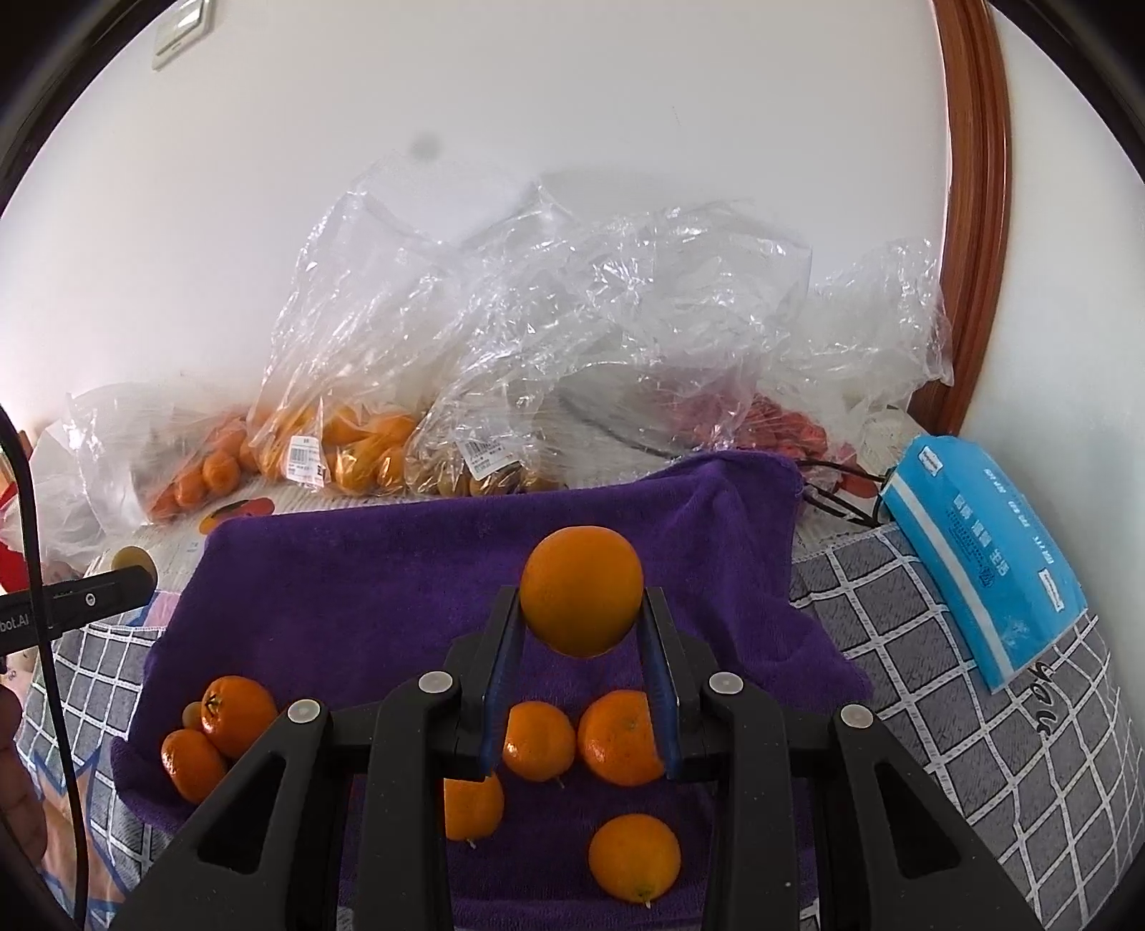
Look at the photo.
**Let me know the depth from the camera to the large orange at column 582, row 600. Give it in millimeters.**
Around 102 mm

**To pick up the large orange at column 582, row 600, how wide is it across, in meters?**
Around 0.031 m

